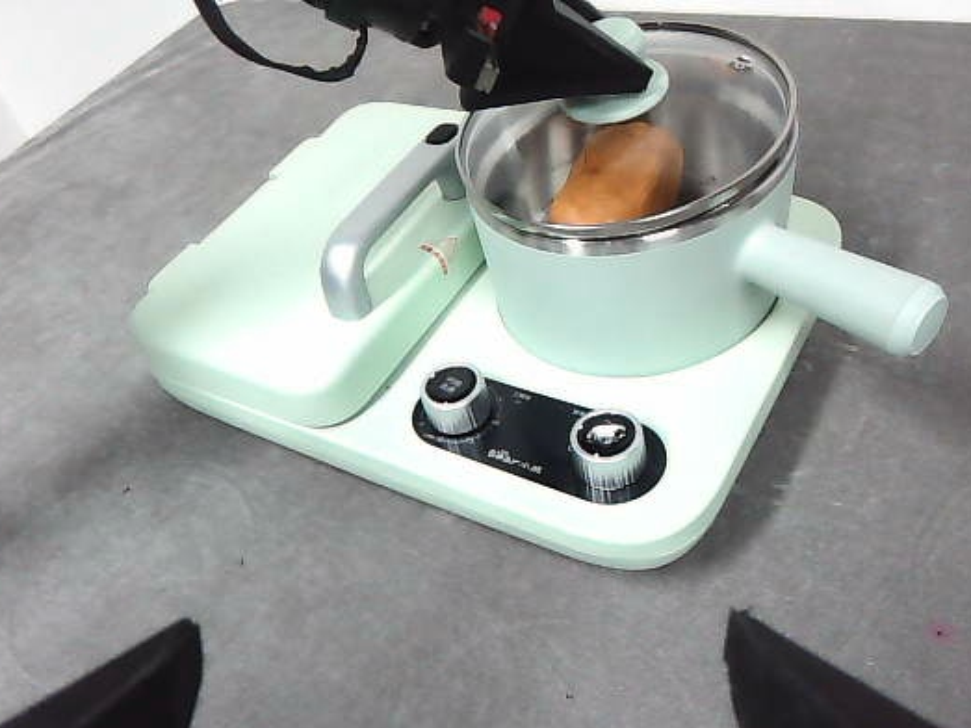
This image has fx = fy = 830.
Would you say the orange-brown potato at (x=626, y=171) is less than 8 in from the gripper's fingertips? no
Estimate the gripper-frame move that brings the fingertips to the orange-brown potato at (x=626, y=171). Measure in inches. right by 3.1 in; up by 1.9 in; forward by 12.3 in
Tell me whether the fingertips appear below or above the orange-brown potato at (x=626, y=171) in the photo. below
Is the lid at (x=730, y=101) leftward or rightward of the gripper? right
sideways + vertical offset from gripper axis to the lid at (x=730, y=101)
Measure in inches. right by 5.2 in; up by 3.1 in
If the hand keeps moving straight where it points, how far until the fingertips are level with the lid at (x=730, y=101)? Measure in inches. approximately 13.4 in
